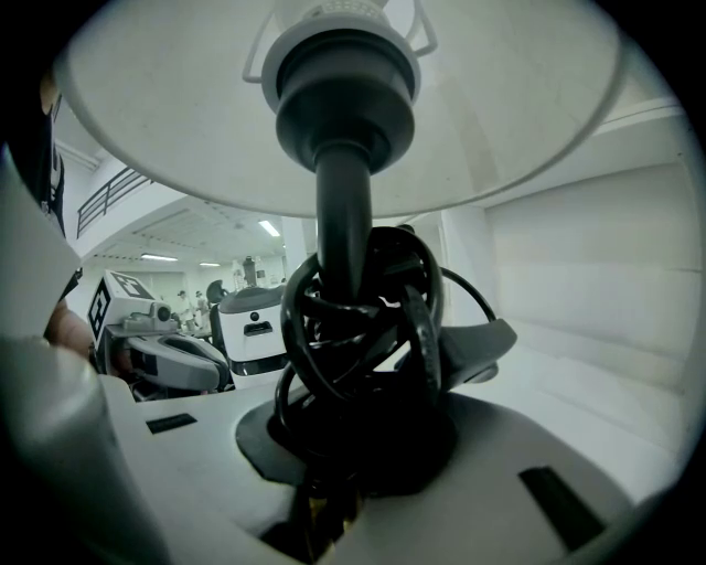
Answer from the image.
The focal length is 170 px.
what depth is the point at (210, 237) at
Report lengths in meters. 2.962 meters
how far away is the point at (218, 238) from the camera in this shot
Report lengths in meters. 3.100 meters
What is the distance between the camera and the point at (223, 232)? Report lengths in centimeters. 293.9 centimeters
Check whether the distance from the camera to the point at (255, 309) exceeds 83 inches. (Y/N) N
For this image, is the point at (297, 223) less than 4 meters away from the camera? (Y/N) Y
